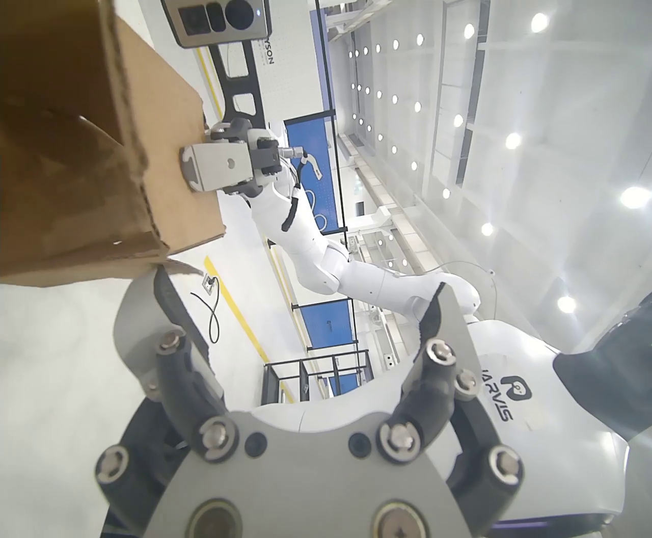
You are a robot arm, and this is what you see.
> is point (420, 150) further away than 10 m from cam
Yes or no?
no
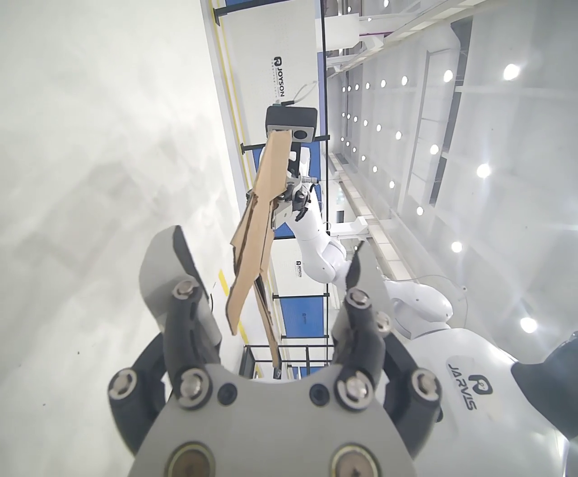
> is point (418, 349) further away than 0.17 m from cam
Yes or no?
yes
